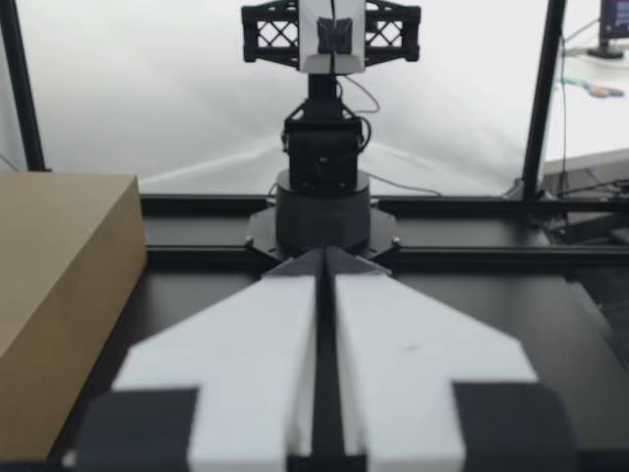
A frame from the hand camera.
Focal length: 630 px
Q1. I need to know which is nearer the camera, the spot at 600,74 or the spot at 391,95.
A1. spot at 391,95

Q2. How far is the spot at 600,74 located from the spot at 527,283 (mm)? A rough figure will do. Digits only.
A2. 1088

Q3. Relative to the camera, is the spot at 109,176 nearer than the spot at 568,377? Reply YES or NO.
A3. NO.

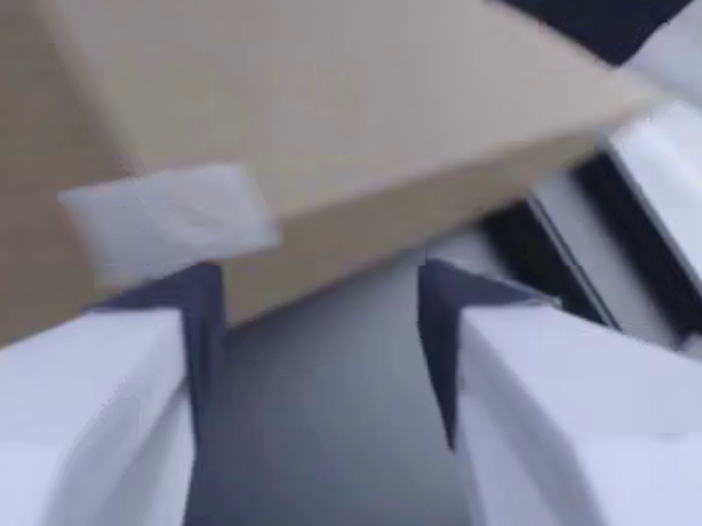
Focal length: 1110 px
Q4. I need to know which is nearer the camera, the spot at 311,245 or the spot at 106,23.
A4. spot at 106,23

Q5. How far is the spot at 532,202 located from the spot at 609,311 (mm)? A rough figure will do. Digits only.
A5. 71

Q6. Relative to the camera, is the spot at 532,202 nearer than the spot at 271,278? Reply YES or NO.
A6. NO.

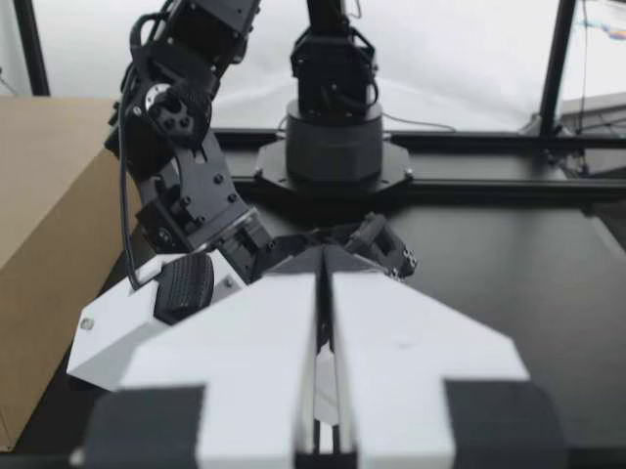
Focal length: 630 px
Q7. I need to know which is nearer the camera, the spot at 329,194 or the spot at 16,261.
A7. spot at 16,261

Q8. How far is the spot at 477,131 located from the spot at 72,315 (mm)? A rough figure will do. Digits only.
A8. 617

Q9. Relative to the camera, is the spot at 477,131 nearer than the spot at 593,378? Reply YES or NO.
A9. NO.

